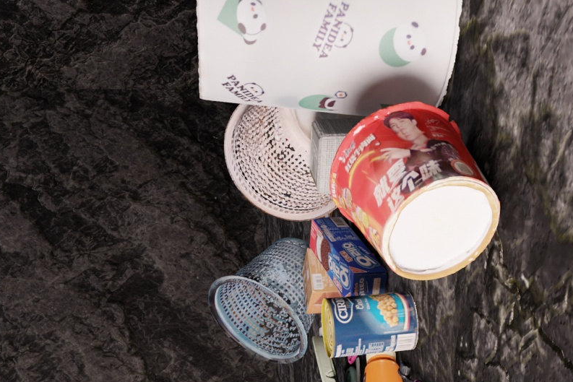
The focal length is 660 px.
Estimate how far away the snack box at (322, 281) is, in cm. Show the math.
Opposite edges: (310, 248), (316, 314)
Actual span ≈ 12.3 cm
Apparent span = √((316 - 310)² + (314 - 248)²) = 66 px
Depth = focal length × actual span / apparent span = 660 × 12.3 / 66 = 123.0 cm
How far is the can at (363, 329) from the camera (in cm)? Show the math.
Opposite edges: (321, 329), (417, 320)
Actual span ≈ 12.1 cm
Apparent span = √((417 - 321)² + (329 - 320)²) = 96 px
Depth = focal length × actual span / apparent span = 660 × 12.1 / 96 = 83.2 cm
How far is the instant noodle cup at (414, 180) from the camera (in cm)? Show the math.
Opposite edges: (366, 116), (455, 272)
Actual span ≈ 16.1 cm
Apparent span = √((455 - 366)² + (272 - 116)²) = 180 px
Depth = focal length × actual span / apparent span = 660 × 16.1 / 180 = 59.0 cm
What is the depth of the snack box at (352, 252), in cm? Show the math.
Opposite edges: (320, 218), (372, 294)
Actual span ≈ 14.4 cm
Apparent span = √((372 - 320)² + (294 - 218)²) = 92 px
Depth = focal length × actual span / apparent span = 660 × 14.4 / 92 = 103.3 cm
